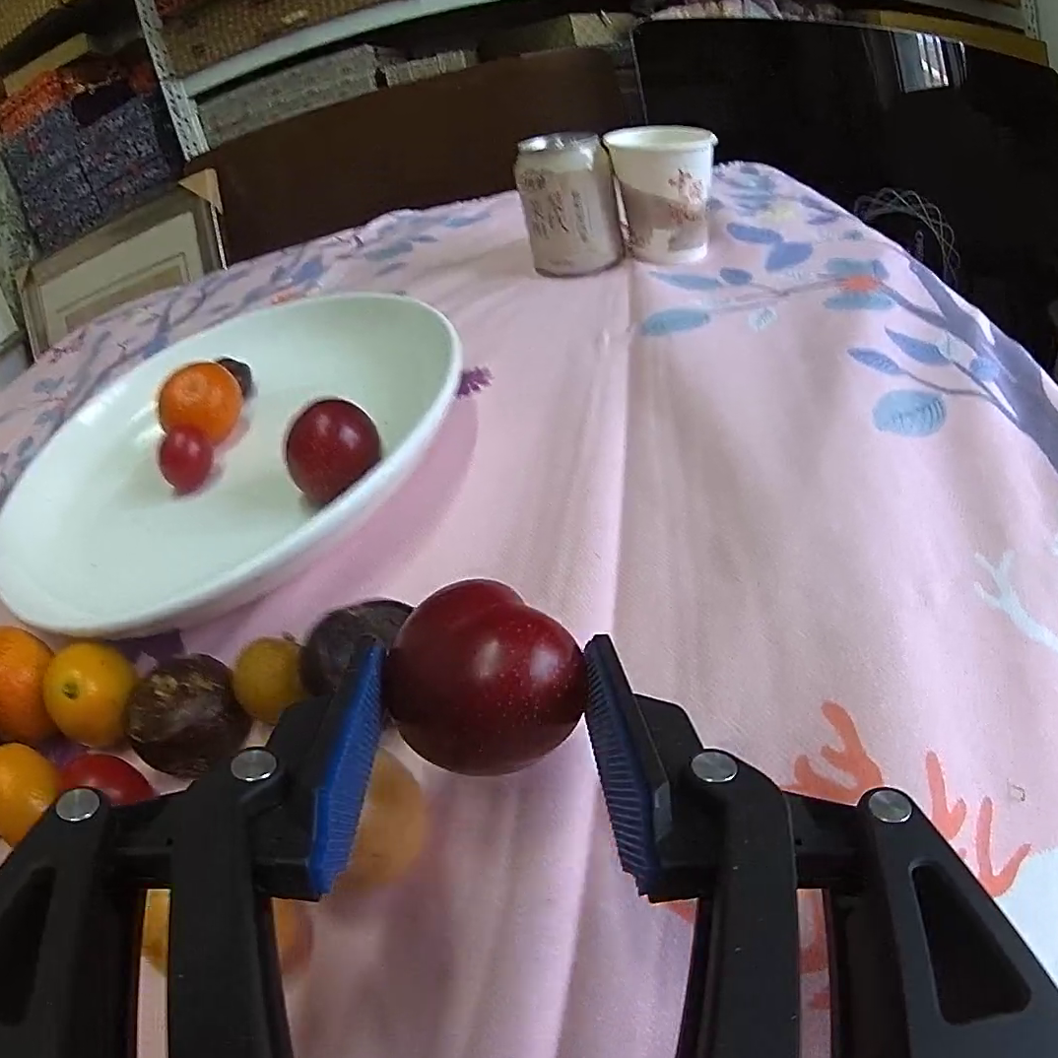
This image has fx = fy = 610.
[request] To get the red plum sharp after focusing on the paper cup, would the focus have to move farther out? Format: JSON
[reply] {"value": "no"}
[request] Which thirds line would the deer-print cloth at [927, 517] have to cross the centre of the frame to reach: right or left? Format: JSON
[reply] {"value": "left"}
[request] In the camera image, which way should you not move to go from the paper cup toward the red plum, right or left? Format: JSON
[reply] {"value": "right"}
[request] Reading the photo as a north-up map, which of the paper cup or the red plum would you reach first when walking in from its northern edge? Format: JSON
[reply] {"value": "the paper cup"}
